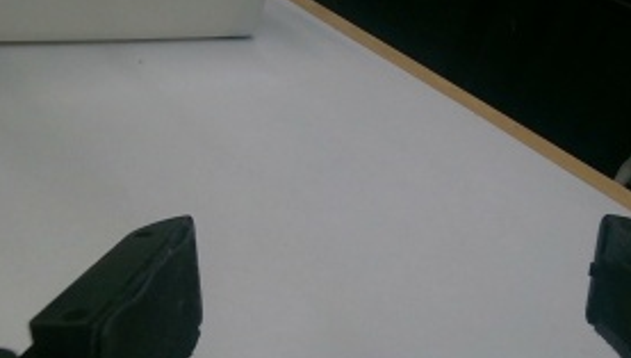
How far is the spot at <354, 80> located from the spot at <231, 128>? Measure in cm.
16.7
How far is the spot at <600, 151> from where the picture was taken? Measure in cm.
161.7
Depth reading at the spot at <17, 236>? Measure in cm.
22.3
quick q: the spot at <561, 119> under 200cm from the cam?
Yep.
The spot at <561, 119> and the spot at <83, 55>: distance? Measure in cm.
161.0
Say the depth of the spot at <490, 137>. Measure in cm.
44.0
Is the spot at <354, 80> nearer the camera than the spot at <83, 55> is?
Nope.
